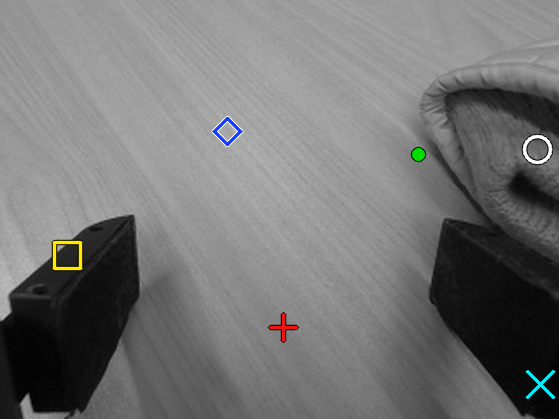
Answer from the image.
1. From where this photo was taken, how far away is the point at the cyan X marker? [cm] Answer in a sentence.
From the viewpoint of this photo, the point at the cyan X marker is 6.5 centimetres away.
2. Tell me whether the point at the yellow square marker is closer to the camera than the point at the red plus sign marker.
Yes.
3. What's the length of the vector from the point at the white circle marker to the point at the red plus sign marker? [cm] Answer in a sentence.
Measured point to point, the point at the white circle marker and the point at the red plus sign marker are 7.1 centimetres apart.
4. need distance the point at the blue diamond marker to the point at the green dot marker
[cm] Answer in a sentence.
A straight line from the point at the blue diamond marker to the point at the green dot marker would be 6.4 centimetres long.
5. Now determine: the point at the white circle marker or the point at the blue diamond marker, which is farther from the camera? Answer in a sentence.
Measured from the camera, the farther of the point at the white circle marker and the point at the blue diamond marker is the point at the blue diamond marker.
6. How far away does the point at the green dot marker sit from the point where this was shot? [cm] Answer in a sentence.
In camera coordinates, the point at the green dot marker has a depth of 12.9 centimetres.
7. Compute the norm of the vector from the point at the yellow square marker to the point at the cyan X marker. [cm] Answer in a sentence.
Taking depth into account, the point at the yellow square marker and the point at the cyan X marker are 8.3 centimetres apart.
